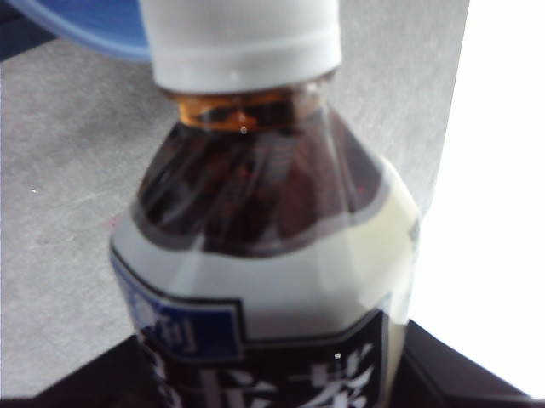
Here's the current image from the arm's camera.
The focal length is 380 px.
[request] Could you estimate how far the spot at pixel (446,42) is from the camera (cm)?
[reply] Close to 53.0 centimeters.
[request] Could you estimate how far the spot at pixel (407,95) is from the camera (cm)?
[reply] Close to 50.3 centimeters.
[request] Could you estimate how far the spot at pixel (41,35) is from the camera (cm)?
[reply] Close to 16.6 centimeters.
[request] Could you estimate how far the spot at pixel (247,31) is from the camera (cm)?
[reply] Close to 6.9 centimeters.
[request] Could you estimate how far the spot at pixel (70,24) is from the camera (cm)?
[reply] Close to 10.6 centimeters.
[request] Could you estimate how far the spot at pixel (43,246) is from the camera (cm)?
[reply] Close to 20.9 centimeters.
